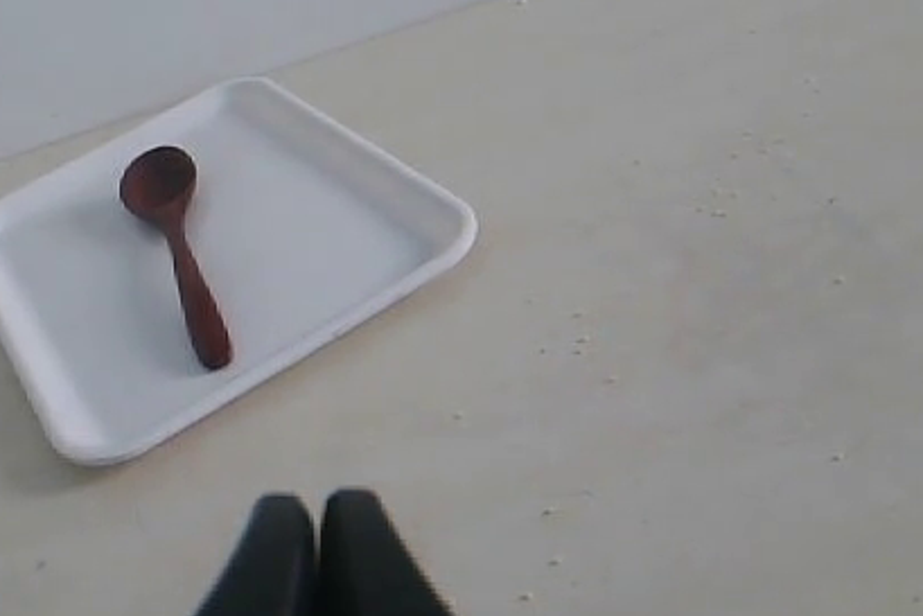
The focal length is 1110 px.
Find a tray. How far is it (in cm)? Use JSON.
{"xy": [328, 222], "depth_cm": 52.1}
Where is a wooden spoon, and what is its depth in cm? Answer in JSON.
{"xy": [186, 276], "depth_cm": 50.0}
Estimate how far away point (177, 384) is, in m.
0.455
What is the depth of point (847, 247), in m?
0.405
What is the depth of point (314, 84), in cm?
65.1
